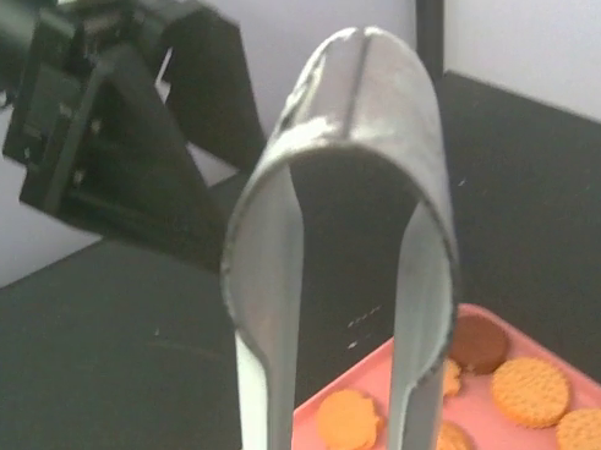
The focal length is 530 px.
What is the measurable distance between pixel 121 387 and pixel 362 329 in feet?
0.614

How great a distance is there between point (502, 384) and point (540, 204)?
0.705ft

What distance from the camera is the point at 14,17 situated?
0.617 ft

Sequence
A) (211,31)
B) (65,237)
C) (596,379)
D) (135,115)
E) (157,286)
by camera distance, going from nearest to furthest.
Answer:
1. (135,115)
2. (211,31)
3. (596,379)
4. (157,286)
5. (65,237)

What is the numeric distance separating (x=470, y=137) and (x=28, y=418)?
505 mm

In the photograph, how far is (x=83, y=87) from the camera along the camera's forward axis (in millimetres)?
177

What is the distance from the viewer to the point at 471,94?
0.678 metres

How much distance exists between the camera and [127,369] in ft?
1.352

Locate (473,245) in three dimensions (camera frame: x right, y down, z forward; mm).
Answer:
(151, 18, 457)

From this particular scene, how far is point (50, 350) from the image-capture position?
44.2cm

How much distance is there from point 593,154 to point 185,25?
17.95 inches

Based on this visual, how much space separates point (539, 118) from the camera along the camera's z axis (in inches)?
23.79

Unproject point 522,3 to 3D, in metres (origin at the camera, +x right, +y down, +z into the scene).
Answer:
(0.262, -0.262, 0.619)

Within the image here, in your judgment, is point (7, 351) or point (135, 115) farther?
point (7, 351)

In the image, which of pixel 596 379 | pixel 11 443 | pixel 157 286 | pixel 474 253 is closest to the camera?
pixel 596 379

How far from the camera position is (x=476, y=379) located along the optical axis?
35.0 centimetres

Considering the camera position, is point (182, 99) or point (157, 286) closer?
point (182, 99)

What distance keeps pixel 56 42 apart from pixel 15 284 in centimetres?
41.8

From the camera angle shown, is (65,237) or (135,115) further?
(65,237)

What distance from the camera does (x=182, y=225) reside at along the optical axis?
0.685 ft

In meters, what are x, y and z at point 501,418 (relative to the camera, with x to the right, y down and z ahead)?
(0.127, 0.122, 0.325)

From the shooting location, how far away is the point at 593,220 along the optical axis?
456mm

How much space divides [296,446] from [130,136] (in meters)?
0.232
